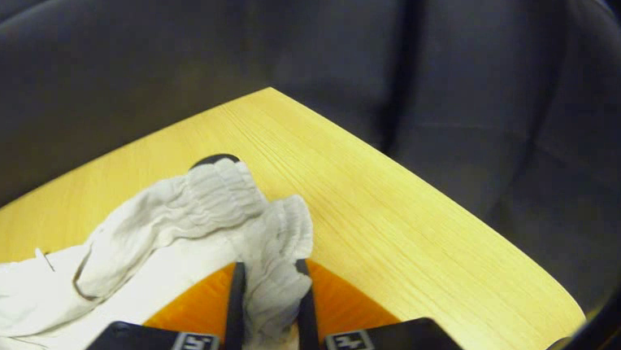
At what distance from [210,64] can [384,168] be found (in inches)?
9.27

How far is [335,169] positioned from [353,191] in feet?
0.119

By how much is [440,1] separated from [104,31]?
509 millimetres

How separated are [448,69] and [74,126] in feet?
1.946

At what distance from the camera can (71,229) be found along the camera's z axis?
0.180 meters

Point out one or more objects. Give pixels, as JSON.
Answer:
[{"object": "elastic waist", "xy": [209, 198]}]

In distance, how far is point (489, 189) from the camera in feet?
1.568

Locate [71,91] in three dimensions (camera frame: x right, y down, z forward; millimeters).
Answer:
(-243, -94, 168)

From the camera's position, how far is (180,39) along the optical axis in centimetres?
21.1

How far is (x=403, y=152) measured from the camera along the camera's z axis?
507mm

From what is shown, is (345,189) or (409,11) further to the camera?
(409,11)

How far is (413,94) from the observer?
45.5 centimetres

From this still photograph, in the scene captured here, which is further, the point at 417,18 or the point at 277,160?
the point at 417,18

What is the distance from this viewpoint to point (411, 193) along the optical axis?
234 mm

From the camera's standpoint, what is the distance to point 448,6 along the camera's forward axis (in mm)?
326

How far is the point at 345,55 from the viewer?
363 mm

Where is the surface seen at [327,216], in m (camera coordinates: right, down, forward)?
(0.015, 0.039, 0.216)

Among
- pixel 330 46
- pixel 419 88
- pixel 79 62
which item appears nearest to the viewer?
pixel 79 62
